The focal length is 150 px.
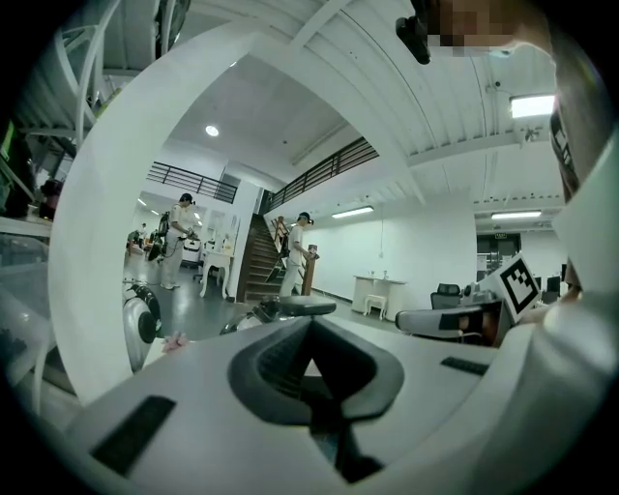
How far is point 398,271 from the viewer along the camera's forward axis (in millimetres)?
2767

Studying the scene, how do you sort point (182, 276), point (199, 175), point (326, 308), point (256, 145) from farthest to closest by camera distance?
point (256, 145)
point (199, 175)
point (182, 276)
point (326, 308)

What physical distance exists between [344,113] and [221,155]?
661.7cm

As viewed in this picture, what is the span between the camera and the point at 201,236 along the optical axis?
4.86 m

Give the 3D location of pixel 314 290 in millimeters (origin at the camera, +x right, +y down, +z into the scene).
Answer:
(151, 1459, 4604)

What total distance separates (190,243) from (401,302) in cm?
609.8

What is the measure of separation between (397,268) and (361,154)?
2.56 meters

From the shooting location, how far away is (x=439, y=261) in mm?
2181

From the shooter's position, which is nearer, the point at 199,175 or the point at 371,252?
the point at 371,252

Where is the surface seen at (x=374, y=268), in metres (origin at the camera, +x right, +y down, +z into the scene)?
(1.516, 0.529, 3.224)

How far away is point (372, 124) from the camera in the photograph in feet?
4.05

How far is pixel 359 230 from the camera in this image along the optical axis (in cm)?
377.8

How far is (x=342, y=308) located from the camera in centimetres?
293.9

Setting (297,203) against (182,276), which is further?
(297,203)

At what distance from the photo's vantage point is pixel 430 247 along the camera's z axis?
2.35 m

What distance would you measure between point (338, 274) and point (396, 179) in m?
2.79

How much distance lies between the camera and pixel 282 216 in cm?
504.0

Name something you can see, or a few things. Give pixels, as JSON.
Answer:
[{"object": "lid handle", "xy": [295, 305]}]
